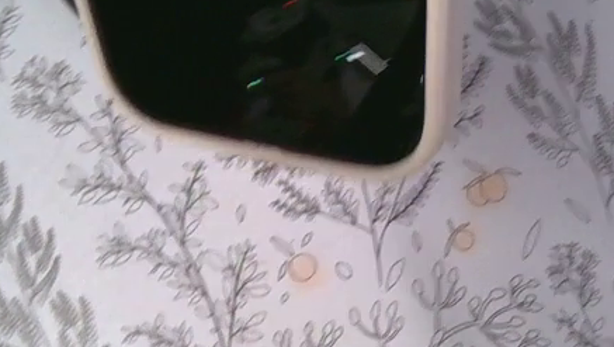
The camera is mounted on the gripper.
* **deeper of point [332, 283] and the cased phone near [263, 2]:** point [332, 283]
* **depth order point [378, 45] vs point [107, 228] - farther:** point [107, 228]
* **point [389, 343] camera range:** 20 cm
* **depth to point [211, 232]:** 21 cm
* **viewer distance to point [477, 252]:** 20 cm
